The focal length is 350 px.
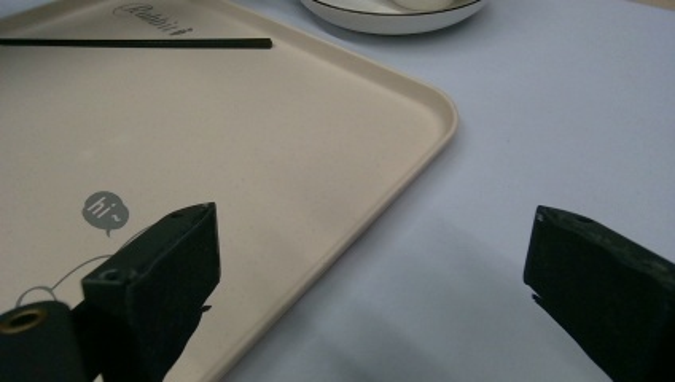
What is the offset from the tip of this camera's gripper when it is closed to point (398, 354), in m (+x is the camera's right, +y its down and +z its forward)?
(0.015, 0.057, 0.021)

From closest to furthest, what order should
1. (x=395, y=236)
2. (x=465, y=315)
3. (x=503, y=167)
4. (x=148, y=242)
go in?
(x=148, y=242) → (x=465, y=315) → (x=395, y=236) → (x=503, y=167)

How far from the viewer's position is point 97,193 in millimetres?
189

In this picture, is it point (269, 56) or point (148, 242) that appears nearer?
point (148, 242)

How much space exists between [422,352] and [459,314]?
0.023 m

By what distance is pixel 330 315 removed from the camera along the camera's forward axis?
14.5 centimetres

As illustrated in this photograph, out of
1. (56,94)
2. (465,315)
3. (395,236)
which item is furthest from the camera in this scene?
(56,94)

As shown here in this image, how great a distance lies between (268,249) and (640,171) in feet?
0.661

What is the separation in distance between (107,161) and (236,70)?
0.357 ft

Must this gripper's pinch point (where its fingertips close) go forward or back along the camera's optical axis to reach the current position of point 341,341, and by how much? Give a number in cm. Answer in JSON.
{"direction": "forward", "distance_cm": 2.6}

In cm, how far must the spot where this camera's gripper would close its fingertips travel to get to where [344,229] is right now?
5.7

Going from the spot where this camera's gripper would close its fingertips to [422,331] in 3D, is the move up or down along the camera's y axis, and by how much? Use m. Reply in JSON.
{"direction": "down", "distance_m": 0.050}

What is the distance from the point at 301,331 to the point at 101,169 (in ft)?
0.503

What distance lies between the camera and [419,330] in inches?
5.47

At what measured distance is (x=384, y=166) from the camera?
19.2 centimetres

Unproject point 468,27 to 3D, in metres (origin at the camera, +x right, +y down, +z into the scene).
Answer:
(0.110, -0.136, 0.288)

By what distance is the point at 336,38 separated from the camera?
285 mm

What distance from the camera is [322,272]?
15.0 centimetres

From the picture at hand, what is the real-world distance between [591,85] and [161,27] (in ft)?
1.134

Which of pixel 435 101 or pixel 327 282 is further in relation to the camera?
pixel 435 101

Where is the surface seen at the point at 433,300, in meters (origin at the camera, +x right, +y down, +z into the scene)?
(0.041, 0.046, 0.146)

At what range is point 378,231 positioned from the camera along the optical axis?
0.555 feet

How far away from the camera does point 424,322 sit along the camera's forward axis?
0.141 m

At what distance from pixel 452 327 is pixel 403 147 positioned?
0.101 meters

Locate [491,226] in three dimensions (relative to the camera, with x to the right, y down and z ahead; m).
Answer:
(0.075, 0.018, 0.168)

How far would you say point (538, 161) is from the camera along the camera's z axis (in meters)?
0.193
